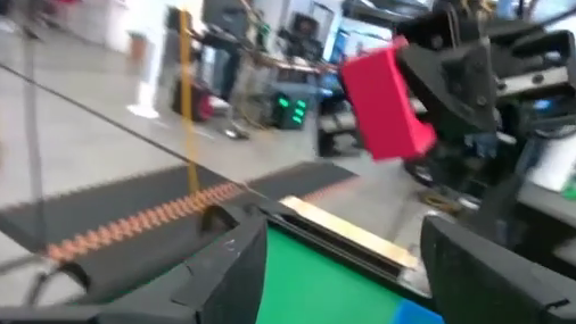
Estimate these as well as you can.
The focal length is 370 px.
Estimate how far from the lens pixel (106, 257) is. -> About 68.6 in
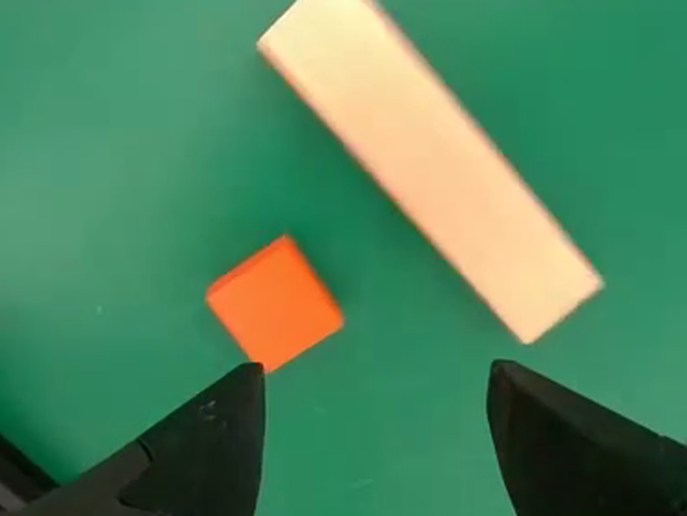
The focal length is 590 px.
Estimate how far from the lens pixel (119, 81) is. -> About 6.5 in
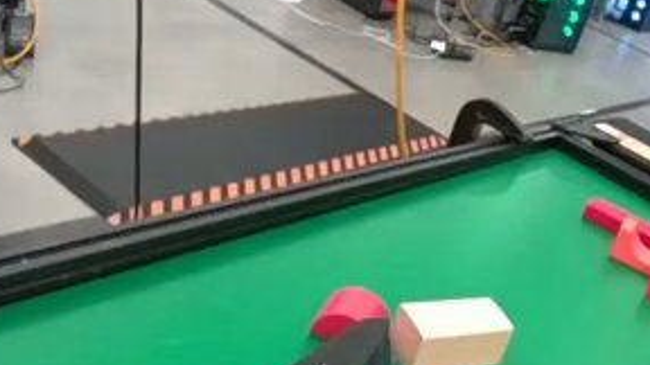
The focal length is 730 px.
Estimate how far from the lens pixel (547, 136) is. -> About 28.9 in
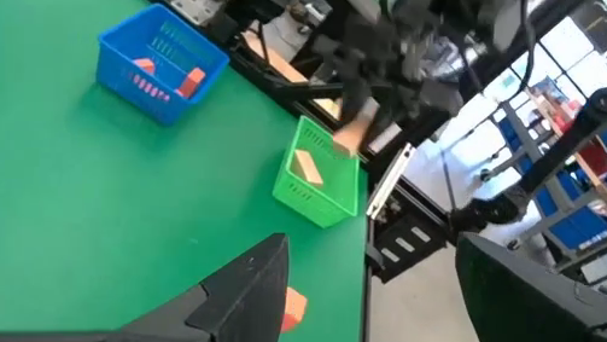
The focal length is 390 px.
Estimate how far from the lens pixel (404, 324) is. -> About 71.4 in
